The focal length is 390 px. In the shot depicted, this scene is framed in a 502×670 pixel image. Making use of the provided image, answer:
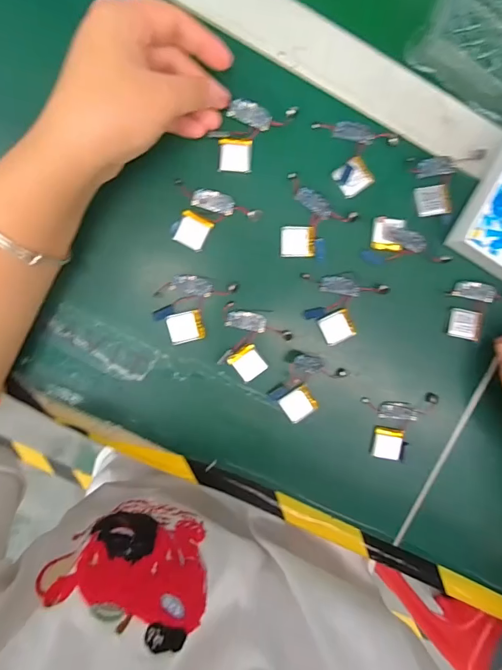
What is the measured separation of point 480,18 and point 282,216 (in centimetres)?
20.1

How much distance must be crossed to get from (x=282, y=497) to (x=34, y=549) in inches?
6.77

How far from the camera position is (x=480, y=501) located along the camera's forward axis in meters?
0.33

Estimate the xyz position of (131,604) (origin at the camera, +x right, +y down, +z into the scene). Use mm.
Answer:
(-59, 133, 194)

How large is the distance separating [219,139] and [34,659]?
306mm

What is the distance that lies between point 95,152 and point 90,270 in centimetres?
8.7

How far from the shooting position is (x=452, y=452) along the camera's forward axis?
31.9 centimetres

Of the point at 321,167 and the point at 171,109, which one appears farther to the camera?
the point at 321,167

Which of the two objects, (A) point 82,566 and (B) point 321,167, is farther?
(B) point 321,167

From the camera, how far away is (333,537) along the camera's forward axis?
317mm

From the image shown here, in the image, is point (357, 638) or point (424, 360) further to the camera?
point (424, 360)

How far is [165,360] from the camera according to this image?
0.29 m

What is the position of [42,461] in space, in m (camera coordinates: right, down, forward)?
(-0.553, 0.336, 1.048)

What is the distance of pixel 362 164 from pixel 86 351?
243 millimetres

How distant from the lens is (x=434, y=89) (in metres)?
0.29

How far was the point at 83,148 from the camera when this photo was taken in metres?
0.22

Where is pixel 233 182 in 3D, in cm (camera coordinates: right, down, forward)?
(-1.2, -11.0, 28.4)

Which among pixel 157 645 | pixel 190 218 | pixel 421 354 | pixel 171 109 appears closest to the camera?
pixel 157 645

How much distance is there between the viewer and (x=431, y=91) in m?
0.29

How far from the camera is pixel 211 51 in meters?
0.25

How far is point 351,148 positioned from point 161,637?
321 millimetres

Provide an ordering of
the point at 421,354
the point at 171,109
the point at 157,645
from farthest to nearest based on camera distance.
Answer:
the point at 421,354 → the point at 171,109 → the point at 157,645

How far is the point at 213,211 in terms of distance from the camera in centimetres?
28.5
